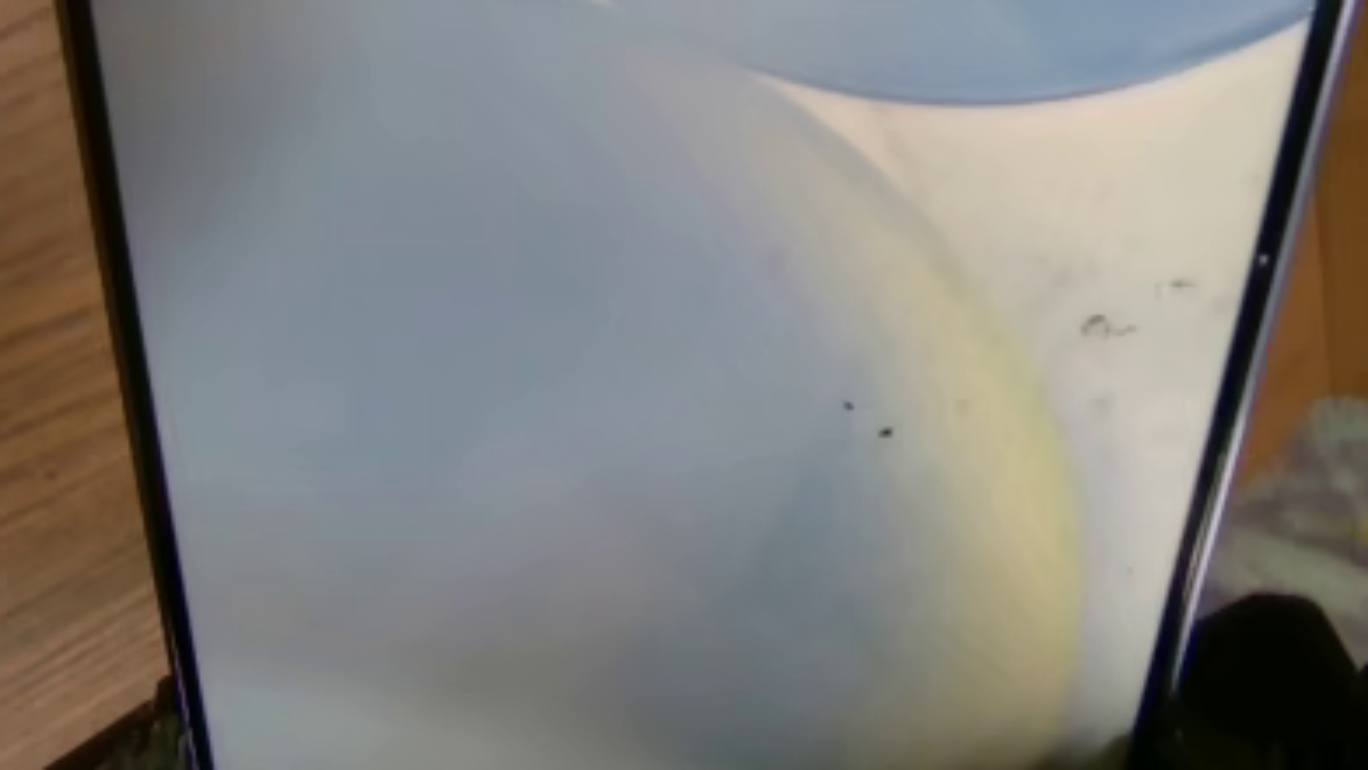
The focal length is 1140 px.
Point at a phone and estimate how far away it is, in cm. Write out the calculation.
Pixel: (704, 82)
Edges: (120, 357), (1254, 357)
Apparent size = 1254 - 120 = 1134 px
True size ≈ 7.5 cm
Distance from the camera = focal length * true size / apparent size = 1140 * 7.5 / 1134 = 7.5 cm
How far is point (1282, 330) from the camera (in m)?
0.826
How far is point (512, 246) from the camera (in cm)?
7.2
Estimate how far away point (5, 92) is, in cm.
27.4
